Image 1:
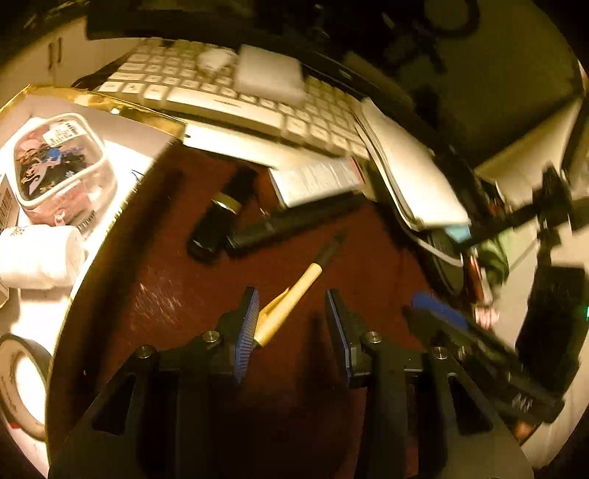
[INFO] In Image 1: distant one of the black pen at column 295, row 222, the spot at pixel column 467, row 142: spot at pixel column 467, row 142
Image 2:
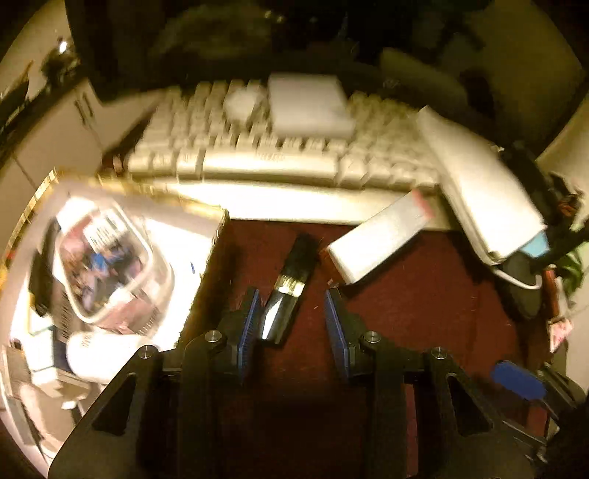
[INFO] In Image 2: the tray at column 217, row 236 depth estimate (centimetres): 11.4
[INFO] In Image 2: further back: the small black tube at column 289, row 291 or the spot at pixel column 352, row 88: spot at pixel column 352, row 88
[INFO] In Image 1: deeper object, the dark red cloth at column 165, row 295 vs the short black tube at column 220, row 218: short black tube
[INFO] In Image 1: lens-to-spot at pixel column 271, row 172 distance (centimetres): 14.2
